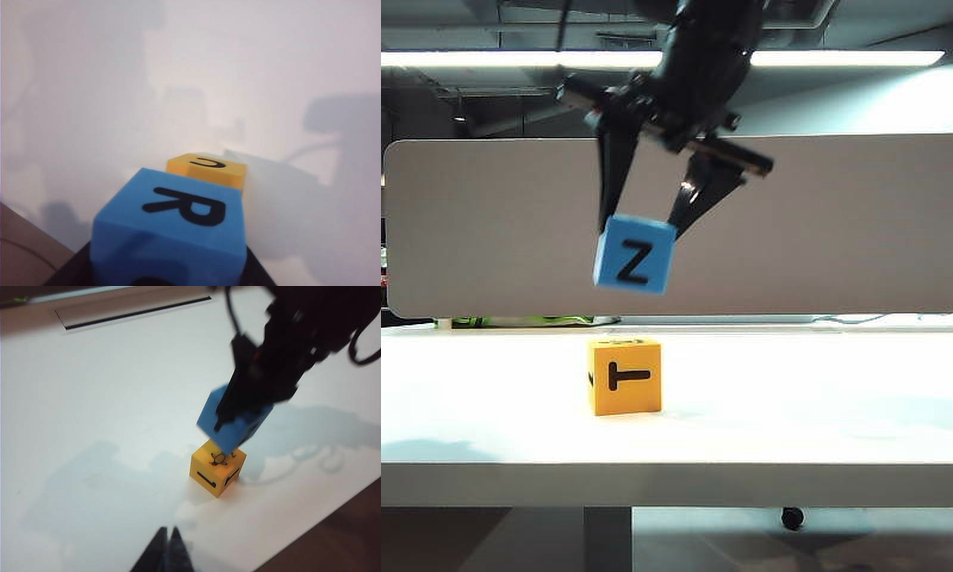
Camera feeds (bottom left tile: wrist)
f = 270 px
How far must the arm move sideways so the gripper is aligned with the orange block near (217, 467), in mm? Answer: From here, 34 mm right.
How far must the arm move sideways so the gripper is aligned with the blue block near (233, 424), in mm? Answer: From here, 45 mm right.
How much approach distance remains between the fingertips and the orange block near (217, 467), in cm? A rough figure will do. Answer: I'd say 20 cm.
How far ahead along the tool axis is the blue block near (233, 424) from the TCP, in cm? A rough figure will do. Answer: Approximately 17 cm.
